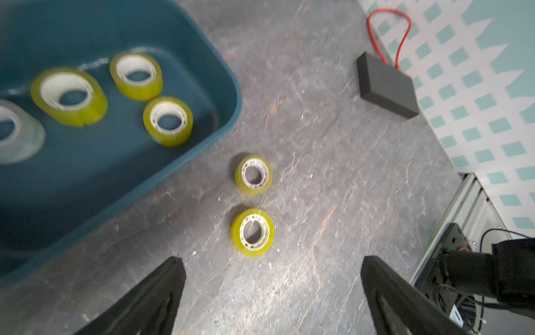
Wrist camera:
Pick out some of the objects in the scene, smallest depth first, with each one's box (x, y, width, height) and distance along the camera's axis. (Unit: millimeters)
- yellow tape roll: [30, 67, 78, 60]; 185 mm
- yellow tape roll: [110, 52, 53, 49]; 203 mm
- yellow tape roll: [143, 97, 50, 50]; 205 mm
- yellow tape roll: [231, 209, 44, 48]; 208 mm
- yellow tape roll: [235, 155, 38, 40]; 238 mm
- black box: [357, 52, 62, 66]; 395 mm

